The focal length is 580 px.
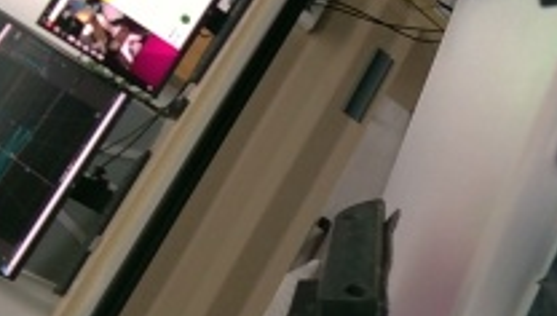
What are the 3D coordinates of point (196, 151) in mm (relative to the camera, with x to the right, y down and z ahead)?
(-148, -10, 1147)

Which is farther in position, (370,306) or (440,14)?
(440,14)

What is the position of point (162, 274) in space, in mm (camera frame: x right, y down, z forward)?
(-273, 282, 1444)

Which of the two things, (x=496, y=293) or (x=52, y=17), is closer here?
(x=496, y=293)

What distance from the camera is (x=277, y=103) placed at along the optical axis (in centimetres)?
154.4

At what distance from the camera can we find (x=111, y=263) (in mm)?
1371

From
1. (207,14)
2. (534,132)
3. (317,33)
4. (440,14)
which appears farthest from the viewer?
(207,14)

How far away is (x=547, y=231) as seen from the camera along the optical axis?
0.07 metres

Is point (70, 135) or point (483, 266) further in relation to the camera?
point (70, 135)

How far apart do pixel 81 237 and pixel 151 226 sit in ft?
3.58

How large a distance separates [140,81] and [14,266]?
2.068 ft

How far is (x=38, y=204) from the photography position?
1774 millimetres

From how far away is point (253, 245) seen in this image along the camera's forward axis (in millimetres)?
1515

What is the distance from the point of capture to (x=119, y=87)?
1.84 meters

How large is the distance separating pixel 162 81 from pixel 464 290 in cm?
183.7

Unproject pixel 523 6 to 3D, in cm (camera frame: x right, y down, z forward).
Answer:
(3.9, -2.4, 8.9)

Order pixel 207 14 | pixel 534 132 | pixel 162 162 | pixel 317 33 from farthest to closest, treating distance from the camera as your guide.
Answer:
pixel 207 14 > pixel 317 33 > pixel 162 162 > pixel 534 132

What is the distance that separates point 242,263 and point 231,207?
5.78 inches

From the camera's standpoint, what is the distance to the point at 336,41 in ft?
5.24

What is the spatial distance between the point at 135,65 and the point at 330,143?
64.9cm

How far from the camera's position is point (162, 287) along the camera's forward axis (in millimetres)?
1443

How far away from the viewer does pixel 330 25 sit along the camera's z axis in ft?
5.22

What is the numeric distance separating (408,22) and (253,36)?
48.5cm
